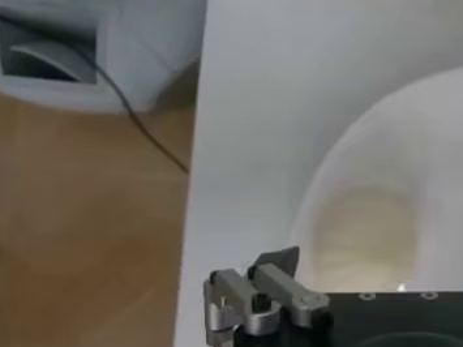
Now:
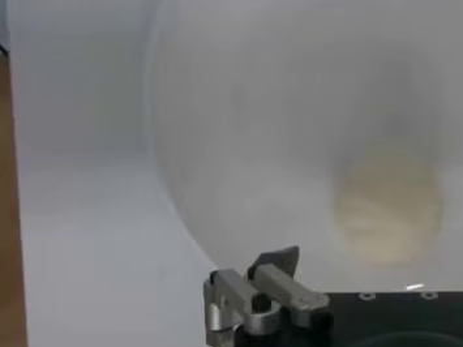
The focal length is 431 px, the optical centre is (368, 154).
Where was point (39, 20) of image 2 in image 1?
[213, 177]
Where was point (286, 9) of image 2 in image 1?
[410, 182]
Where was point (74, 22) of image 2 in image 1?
[239, 180]
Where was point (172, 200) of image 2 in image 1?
hidden
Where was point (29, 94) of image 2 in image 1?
[197, 235]
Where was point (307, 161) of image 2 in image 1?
hidden
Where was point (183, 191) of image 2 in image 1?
hidden
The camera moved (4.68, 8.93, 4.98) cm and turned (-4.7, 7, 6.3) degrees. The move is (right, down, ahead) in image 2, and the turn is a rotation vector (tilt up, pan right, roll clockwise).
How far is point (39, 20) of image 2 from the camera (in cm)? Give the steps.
Same point in image 1: (213, 177)
Lens distortion: too large to triangulate
Depth ~ 26.2 cm
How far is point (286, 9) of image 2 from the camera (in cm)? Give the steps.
Same point in image 1: (410, 182)
Lens distortion: small
Corrected for the turn = (410, 182) rotated by (4.7, -7, -6.3) degrees = (358, 145)
Disparity in y = 145 - 9 = 136 px
Pixels from centre = 145 - 154 = -9 px
Depth = (focal length * move down - pixels from centre * move ahead) / disparity = (431 * 8.93 - (-9) * 4.98) / 136 = (3848.83 - (-44.82)) / 136 = 3893.65 / 136 = 28.6 cm
